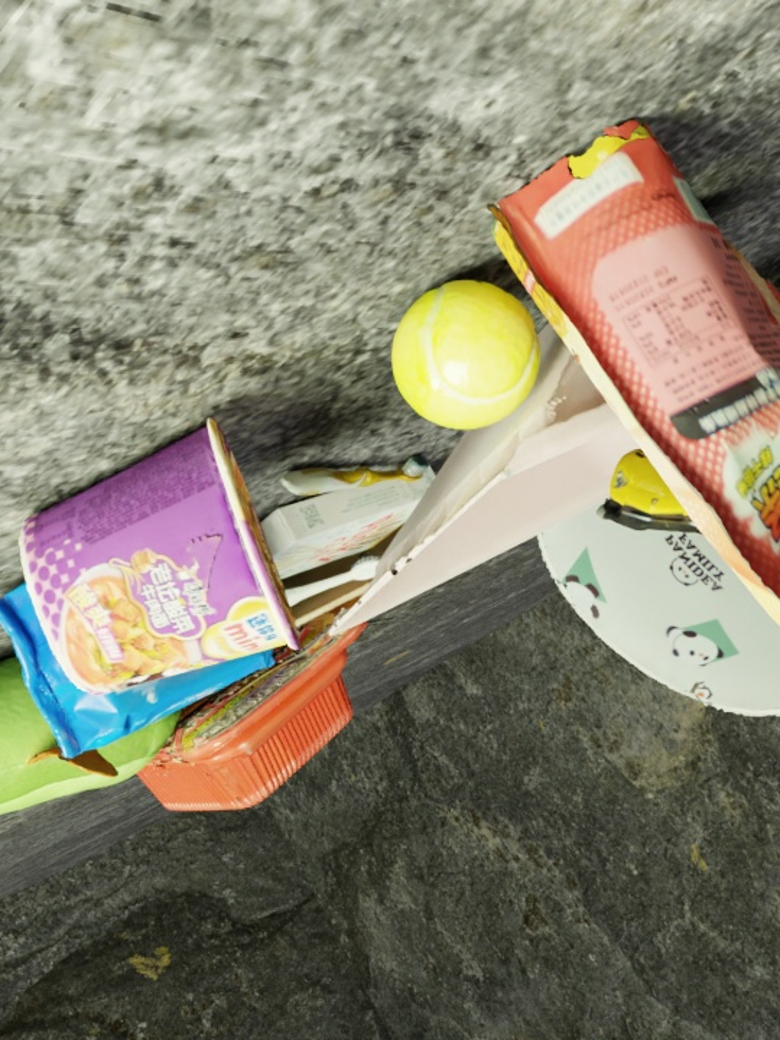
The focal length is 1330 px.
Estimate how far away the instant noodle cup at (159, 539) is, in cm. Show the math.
Opposite edges: (209, 419), (294, 648)
Real size across the view ≈ 10.8 cm
Apparent size = √((294 - 209)² + (648 - 419)²) = 244 px
Depth = focal length × real size / apparent size = 1330 × 10.8 / 244 = 58.9 cm
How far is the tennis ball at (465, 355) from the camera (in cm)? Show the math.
Opposite edges: (464, 279), (464, 430)
Real size across the view ≈ 6.7 cm
Apparent size = 430 - 279 = 151 px
Depth = focal length × real size / apparent size = 1330 × 6.7 / 151 = 59.0 cm
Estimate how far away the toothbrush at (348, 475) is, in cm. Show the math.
Opposite edges: (281, 485), (431, 468)
Real size across the view ≈ 9.3 cm
Apparent size = √((431 - 281)² + (485 - 468)²) = 151 px
Depth = focal length × real size / apparent size = 1330 × 9.3 / 151 = 81.9 cm
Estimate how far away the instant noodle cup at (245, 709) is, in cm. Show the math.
Opposite edges: (145, 786), (365, 626)
Real size across the view ≈ 18.7 cm
Apparent size = √((365 - 145)² + (786 - 626)²) = 272 px
Depth = focal length × real size / apparent size = 1330 × 18.7 / 272 = 91.4 cm
